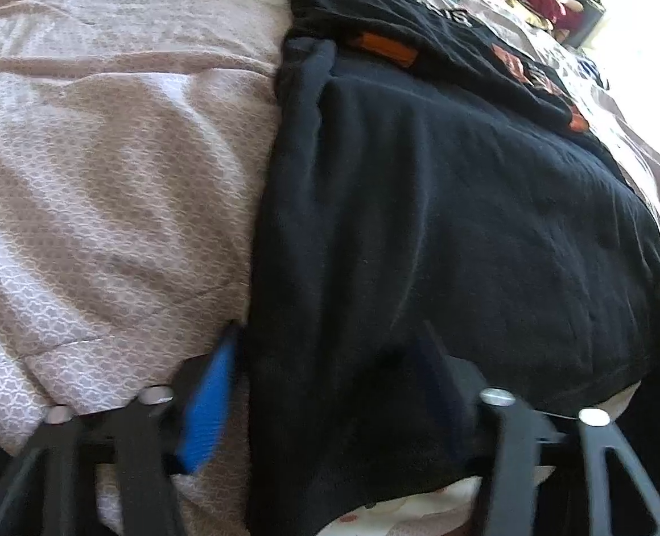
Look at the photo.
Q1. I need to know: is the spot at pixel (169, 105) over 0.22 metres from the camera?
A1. No

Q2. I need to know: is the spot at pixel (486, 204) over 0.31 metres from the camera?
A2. No

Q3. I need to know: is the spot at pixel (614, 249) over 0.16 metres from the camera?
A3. Yes

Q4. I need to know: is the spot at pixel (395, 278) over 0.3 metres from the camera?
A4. No

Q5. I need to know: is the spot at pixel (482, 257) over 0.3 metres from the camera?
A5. No

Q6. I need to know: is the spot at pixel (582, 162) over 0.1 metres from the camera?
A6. Yes

